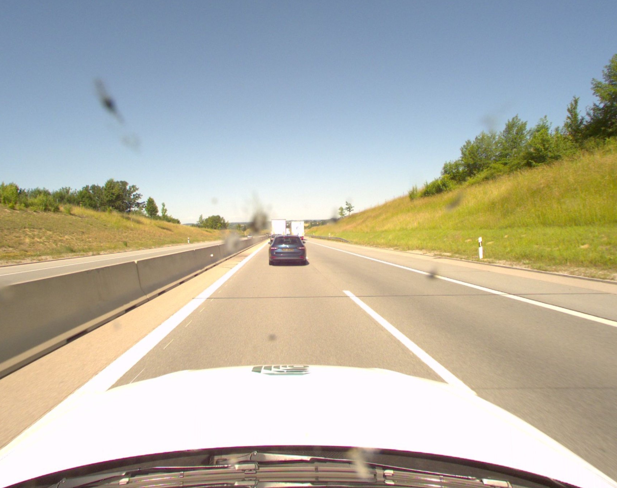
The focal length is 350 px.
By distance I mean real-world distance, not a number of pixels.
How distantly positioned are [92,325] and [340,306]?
4.58m

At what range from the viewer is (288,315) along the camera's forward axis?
6.39 m

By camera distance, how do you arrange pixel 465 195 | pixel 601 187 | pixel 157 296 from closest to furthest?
pixel 157 296 → pixel 601 187 → pixel 465 195

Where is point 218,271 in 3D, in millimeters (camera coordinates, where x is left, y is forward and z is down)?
(3743, 13943, 1113)

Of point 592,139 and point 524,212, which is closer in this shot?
point 524,212

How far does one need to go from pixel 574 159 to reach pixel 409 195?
101 feet

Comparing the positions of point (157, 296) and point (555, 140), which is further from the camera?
point (555, 140)

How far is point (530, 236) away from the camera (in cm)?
1863

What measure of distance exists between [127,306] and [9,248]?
2573 centimetres

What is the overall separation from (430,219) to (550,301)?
2672cm

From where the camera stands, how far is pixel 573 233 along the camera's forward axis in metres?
16.2

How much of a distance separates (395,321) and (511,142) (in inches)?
1496

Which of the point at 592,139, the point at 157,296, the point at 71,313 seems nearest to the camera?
the point at 71,313

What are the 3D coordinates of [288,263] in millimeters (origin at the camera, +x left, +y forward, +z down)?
(969, 14968, 805)

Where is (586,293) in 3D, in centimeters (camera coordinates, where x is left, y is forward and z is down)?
(-650, 902, 114)

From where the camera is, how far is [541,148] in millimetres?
29605

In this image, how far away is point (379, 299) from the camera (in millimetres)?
8014

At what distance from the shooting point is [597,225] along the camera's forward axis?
15.9 m

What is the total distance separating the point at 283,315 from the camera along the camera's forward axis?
6.37 metres

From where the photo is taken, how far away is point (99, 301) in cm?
624

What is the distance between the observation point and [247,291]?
9004 millimetres

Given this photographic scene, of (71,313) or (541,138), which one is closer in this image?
(71,313)

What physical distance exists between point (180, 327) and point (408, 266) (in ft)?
39.0
